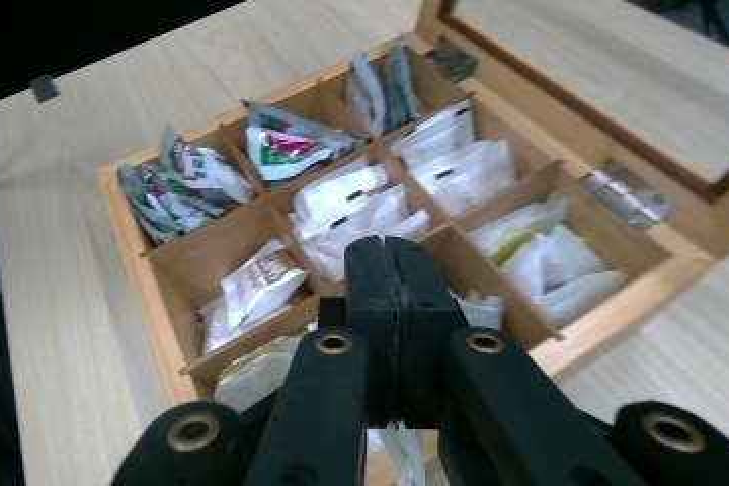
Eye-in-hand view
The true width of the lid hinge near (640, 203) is 0.020 m.
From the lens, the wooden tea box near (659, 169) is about 0.200 m away.
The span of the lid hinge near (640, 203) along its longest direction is 0.037 m.
